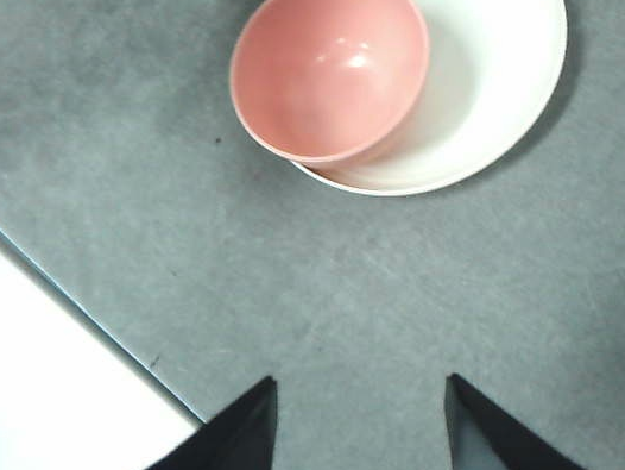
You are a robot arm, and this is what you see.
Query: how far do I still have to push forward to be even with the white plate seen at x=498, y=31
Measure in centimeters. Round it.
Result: 27
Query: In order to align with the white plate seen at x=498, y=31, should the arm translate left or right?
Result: right
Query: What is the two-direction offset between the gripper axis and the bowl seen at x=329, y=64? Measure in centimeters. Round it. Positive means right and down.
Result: (-2, -7)
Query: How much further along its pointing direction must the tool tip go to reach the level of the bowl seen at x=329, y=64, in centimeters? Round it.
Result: 28
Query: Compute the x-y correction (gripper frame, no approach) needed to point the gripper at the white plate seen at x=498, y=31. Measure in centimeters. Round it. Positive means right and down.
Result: (9, -9)
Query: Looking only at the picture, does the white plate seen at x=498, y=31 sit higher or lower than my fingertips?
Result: higher
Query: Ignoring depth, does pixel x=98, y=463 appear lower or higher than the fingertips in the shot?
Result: lower
